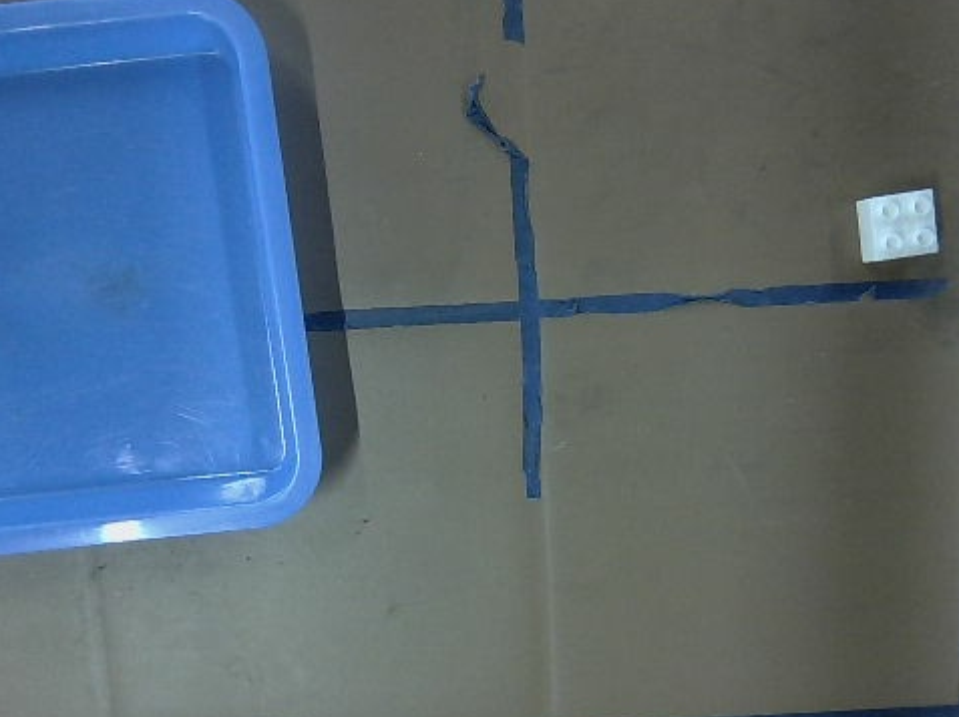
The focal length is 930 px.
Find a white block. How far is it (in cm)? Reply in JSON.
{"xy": [895, 223], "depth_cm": 46.3}
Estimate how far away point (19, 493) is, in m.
0.500
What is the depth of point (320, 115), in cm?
47.2
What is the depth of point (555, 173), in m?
0.477
